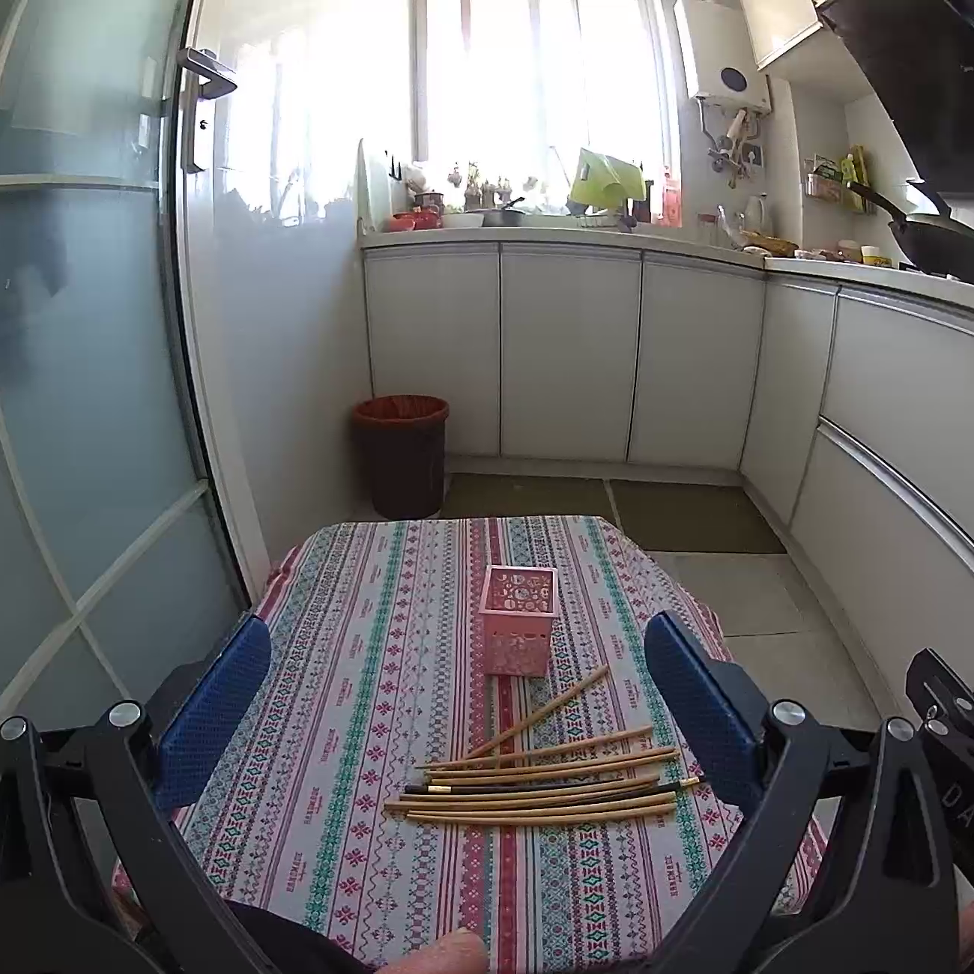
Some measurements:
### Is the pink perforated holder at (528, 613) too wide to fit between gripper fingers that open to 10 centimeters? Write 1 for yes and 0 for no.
0

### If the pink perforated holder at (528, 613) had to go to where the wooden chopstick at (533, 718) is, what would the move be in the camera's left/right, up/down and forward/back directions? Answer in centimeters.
Right: 0.7 centimeters, then down: 11.0 centimeters, then back: 1.1 centimeters.

